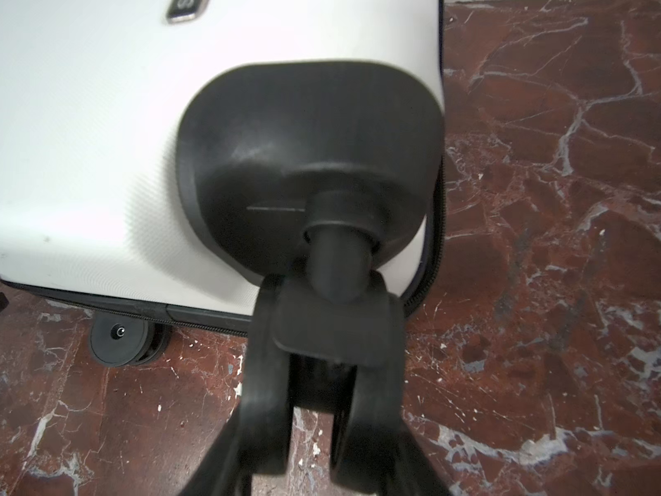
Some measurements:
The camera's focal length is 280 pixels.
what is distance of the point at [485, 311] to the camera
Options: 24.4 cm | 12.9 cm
24.4 cm
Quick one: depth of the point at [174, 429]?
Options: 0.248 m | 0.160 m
0.248 m
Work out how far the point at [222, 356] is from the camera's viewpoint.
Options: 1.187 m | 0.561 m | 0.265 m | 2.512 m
0.265 m
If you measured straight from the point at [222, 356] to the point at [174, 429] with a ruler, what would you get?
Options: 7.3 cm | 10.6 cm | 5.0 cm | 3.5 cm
7.3 cm
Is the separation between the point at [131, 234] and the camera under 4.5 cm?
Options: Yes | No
No
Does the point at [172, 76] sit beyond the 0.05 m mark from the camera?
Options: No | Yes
Yes
